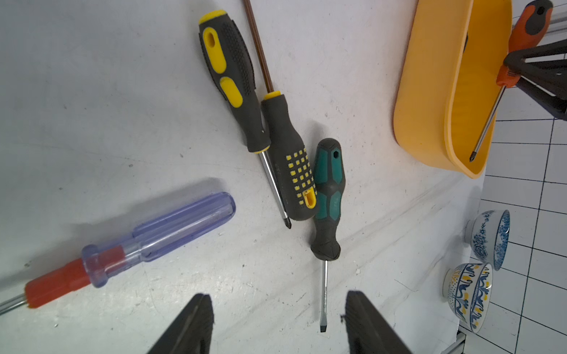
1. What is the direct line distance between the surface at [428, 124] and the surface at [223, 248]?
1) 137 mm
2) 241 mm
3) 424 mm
2
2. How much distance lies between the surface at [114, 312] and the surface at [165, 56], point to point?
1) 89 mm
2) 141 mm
2
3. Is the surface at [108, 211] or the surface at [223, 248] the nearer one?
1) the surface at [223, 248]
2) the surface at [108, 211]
2
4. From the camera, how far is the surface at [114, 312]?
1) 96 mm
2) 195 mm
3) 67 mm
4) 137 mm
4
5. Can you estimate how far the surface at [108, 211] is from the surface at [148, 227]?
22 mm.
